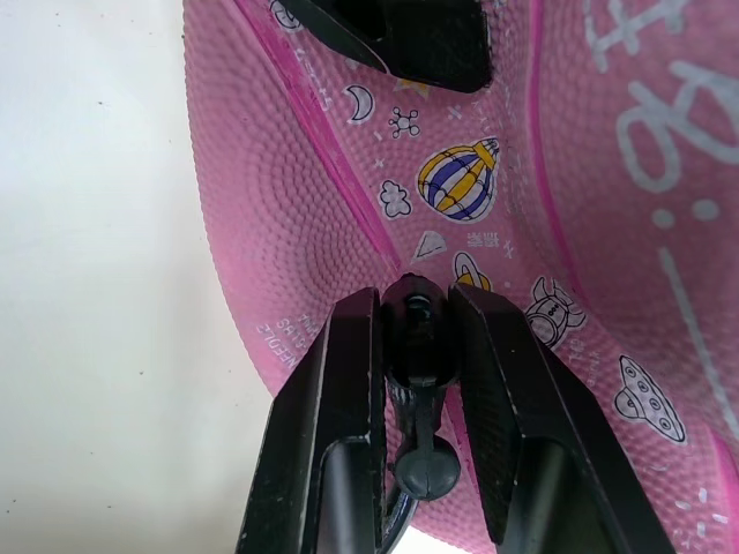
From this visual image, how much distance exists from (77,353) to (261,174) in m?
0.065

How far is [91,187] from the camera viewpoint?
0.110 m

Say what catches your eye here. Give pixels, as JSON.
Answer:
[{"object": "needle", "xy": [412, 317]}]

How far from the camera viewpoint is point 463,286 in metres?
0.093

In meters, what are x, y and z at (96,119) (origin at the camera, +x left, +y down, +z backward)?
(0.067, -0.038, -0.110)

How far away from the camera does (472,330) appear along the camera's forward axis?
0.083m

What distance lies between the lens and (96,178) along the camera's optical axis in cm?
11.0

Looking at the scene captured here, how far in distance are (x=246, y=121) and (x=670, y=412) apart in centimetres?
10.1

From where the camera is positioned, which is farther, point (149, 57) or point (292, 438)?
point (149, 57)

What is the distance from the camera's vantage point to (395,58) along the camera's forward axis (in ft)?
0.276

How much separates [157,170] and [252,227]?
29mm

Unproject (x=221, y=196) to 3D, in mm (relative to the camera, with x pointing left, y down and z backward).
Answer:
(35, -18, -107)

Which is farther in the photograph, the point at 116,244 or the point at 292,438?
the point at 116,244

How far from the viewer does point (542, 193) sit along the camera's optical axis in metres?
0.076

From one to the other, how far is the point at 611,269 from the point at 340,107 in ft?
0.201

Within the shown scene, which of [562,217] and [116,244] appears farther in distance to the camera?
[116,244]

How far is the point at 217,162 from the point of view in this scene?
0.103m

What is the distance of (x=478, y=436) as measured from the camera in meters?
0.078
